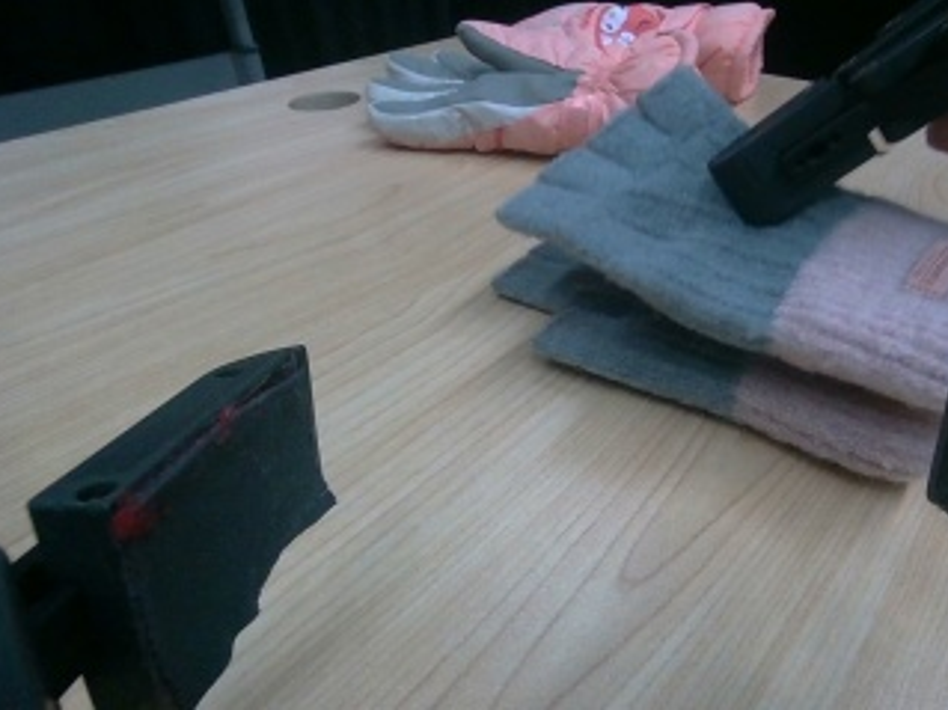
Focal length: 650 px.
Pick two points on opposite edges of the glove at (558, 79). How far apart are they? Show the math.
Physical span ≈ 24.2 cm
Endpoints: (370, 109), (758, 48)
Span in the image = √((758 − 370)² + (109 − 48)²) = 393 px
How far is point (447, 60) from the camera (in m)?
0.41
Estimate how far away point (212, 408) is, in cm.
7.2
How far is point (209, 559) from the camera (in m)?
0.07
